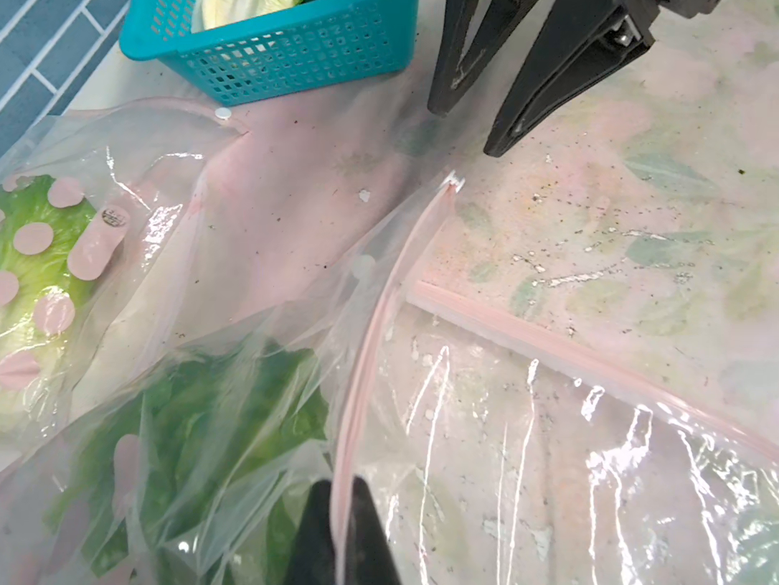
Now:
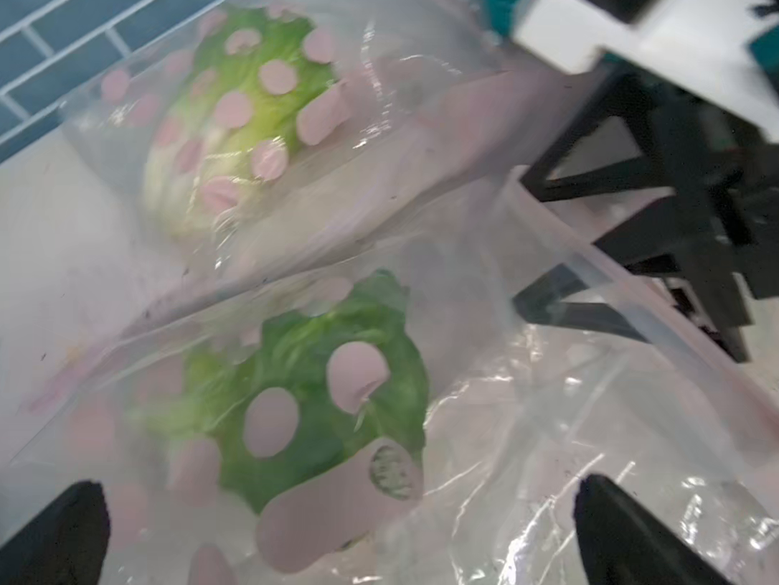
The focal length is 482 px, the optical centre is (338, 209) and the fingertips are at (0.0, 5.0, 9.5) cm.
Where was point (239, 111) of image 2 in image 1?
[7, 286]
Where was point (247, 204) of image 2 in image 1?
[51, 364]
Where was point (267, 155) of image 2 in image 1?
[49, 310]
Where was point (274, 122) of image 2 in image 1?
[49, 278]
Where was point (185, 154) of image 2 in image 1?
out of view
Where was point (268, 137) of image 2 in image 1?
[44, 293]
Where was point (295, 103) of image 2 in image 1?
[62, 252]
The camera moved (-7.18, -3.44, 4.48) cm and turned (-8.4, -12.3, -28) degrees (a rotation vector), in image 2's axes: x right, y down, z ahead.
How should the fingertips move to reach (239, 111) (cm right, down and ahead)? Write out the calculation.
Match in image 1: (7, 286)
Lens distortion: small
Corrected for the turn = (7, 286) rotated by (8.4, 12.3, 28) degrees = (154, 89)
Disparity in x = 154 - 239 = -85 px
Pixels from centre = 154 - 338 = -184 px
Depth = (focal length * move right - pixels from centre * move ahead) / disparity = (482 * (-7.18) - (-184) * 4.48) / (-85) = (-3460.76 - (-824.32)) / (-85) = -2636.44 / (-85) = 31.0 cm
Right of the camera ≈ -6.4 cm
Down from the camera ≈ -5.9 cm
From the fingertips = (right, down, depth) - fingertips = (-6.4, -5.9, 31.0) - (0.0, 5.0, 9.5) = (-6.4, -10.9, 21.5) cm
Between the fingers? no
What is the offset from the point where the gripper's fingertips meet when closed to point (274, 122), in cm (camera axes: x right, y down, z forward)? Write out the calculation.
Match in image 1: (49, 278)
Lens distortion: small
Corrected for the turn = (49, 278) rotated by (8.4, 12.3, 28) degrees = (188, 99)
Disparity in x = 188 - 274 = -86 px
Pixels from centre = 188 - 338 = -150 px
Depth = (focal length * move right - pixels from centre * move ahead) / disparity = (482 * (-7.18) - (-150) * 4.48) / (-86) = (-3460.76 - (-672)) / (-86) = -2788.76 / (-86) = 32.4 cm
Right of the camera ≈ -4.3 cm
Down from the camera ≈ -5.5 cm
From the fingertips = (right, down, depth) - fingertips = (-4.3, -5.5, 32.4) - (0.0, 5.0, 9.5) = (-4.3, -10.5, 22.9) cm
Between the fingers? no
